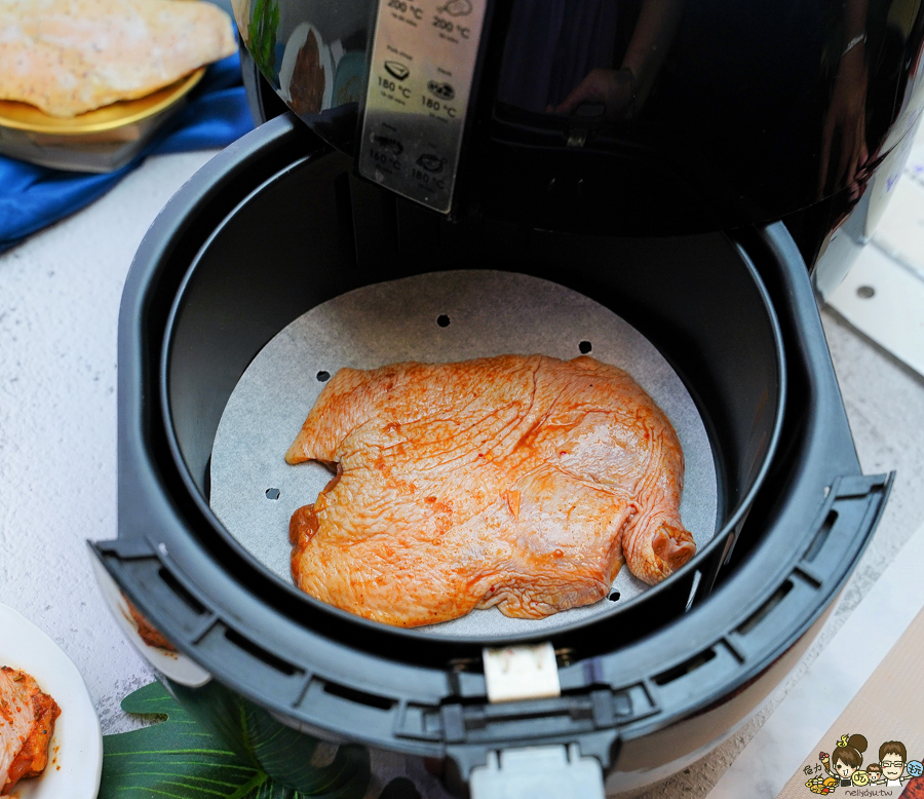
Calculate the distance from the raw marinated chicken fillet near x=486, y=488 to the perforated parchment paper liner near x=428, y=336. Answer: 0.091 m
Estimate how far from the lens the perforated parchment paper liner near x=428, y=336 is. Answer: 0.589 m
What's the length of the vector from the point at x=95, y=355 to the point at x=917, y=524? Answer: 0.379 m
